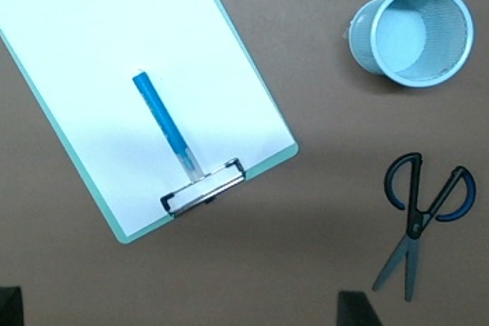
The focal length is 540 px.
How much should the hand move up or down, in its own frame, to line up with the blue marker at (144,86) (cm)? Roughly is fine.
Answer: The gripper should go 4 centimetres up.
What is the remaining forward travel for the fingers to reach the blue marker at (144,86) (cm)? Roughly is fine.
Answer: About 40 centimetres along the axis.
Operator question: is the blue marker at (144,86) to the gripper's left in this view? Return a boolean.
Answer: true
